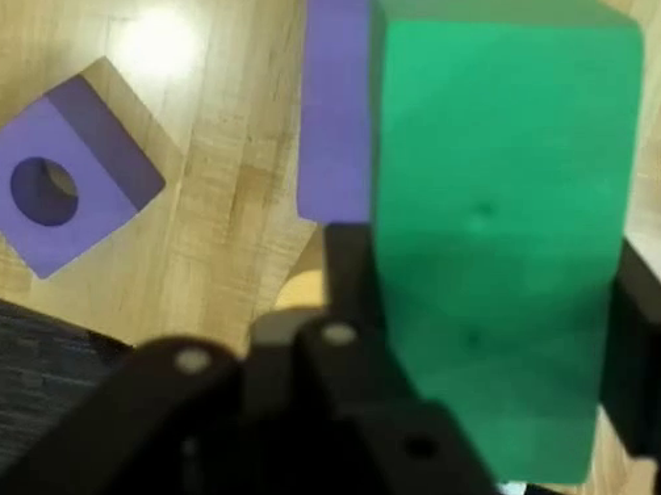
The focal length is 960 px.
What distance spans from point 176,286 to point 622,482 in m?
0.258

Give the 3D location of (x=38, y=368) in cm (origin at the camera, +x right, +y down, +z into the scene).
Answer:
(-57.9, 23.8, 191.4)

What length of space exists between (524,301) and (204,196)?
14.54 inches

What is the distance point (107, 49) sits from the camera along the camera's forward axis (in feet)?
1.577

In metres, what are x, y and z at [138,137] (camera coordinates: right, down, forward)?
(-0.100, -0.058, 0.498)

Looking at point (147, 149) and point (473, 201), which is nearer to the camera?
point (473, 201)

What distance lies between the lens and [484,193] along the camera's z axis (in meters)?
0.144

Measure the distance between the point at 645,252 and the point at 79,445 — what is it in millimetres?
402

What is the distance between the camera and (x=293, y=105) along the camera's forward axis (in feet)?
1.543

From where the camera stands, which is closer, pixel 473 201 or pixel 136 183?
pixel 473 201

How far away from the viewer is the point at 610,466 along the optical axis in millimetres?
518

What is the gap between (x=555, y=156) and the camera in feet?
0.465

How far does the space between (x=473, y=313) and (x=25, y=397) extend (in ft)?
6.357

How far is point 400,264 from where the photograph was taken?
14.7cm

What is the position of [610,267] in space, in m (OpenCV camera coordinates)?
(0.043, 0.003, 0.151)

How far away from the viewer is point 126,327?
1.813 ft

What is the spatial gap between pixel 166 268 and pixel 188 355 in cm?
41.9

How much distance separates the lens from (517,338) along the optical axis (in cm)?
15.1

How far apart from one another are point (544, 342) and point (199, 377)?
61 millimetres

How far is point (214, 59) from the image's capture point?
46.9 cm
